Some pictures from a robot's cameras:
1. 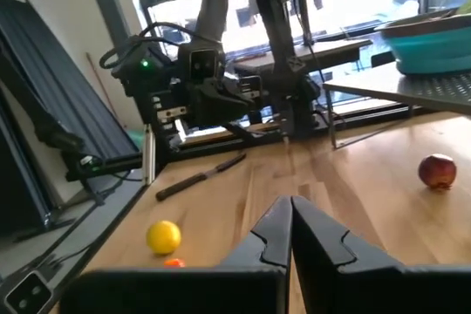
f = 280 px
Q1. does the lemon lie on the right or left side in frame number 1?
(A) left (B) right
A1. A

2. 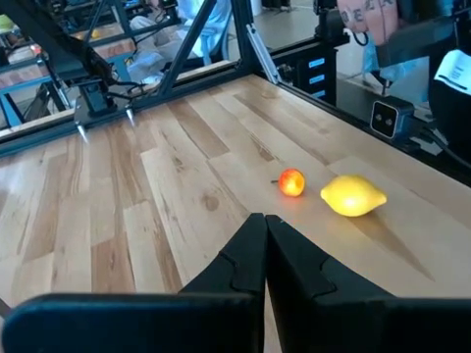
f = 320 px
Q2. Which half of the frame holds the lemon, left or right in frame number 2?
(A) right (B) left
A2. A

